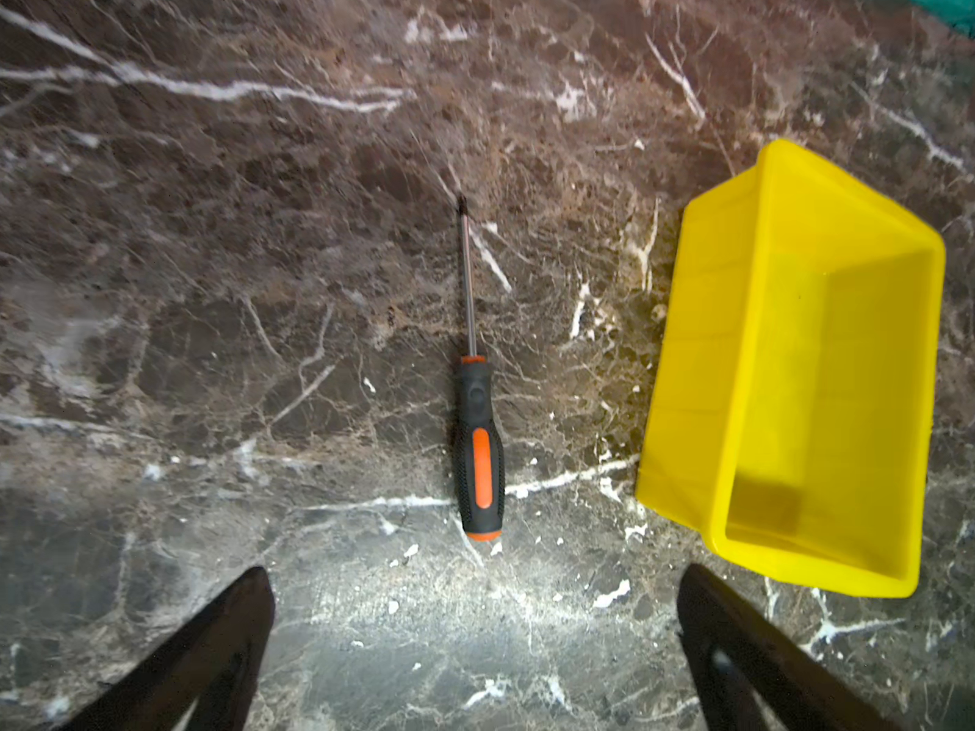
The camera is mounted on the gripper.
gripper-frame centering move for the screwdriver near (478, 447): 5 millimeters right, then 61 millimeters down.
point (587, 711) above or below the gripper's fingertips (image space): Below.
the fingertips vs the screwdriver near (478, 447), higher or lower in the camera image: Lower.
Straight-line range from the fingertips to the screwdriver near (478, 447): 139 millimeters.
